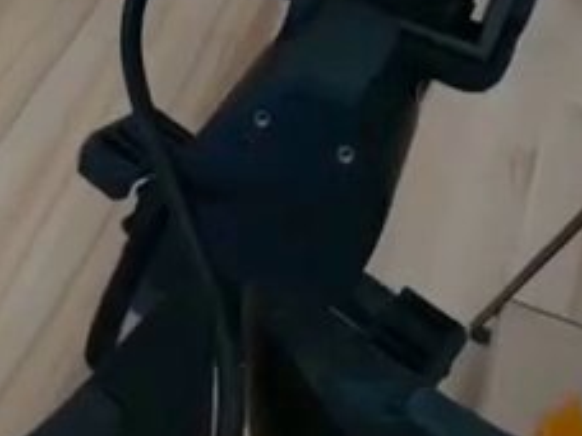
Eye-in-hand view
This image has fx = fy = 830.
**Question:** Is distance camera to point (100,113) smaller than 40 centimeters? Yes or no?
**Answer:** no

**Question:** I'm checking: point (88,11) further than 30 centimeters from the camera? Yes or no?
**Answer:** yes

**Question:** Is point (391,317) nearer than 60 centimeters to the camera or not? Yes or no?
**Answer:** yes

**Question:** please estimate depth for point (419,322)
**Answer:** 34.8 centimeters

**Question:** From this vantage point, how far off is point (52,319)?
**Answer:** 49.2 centimeters

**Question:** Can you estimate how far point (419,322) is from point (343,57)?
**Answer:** 14.6 centimeters

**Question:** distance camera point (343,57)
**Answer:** 23.6 centimeters

